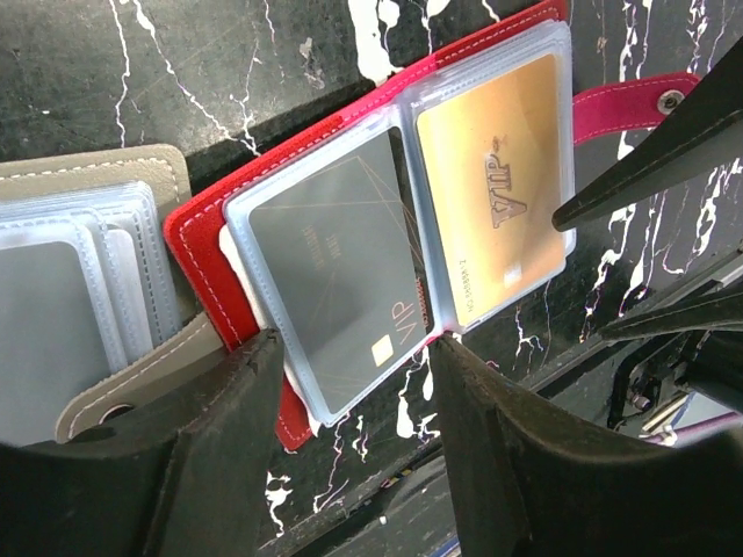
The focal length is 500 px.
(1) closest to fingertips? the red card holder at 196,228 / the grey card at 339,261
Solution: The grey card
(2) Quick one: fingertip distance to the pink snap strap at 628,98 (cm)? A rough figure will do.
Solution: 15 cm
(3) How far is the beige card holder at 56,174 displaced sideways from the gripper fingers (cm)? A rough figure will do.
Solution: Left: 7 cm
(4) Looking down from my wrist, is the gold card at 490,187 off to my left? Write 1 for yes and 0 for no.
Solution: 0
